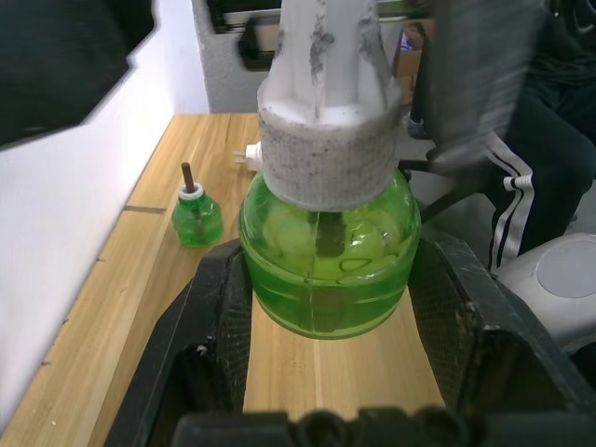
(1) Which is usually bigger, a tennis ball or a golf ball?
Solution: A tennis ball is usually bigger than a golf ball.
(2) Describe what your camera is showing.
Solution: Black gripper fingers are around a clear container of green liquid below a worn white plastic part, with a smaller green bottle on a wooden surface behind it and a person in dark trousers at the right.
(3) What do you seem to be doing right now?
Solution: I seem to be handling a bottle of green liquid above a wooden surface, perhaps to move it or fit it into the white holder.
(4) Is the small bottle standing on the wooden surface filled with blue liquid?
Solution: No, the small bottle on the wooden surface looks green, not blue.
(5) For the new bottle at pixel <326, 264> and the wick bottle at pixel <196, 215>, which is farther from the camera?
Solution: The wick bottle is the more distant one.
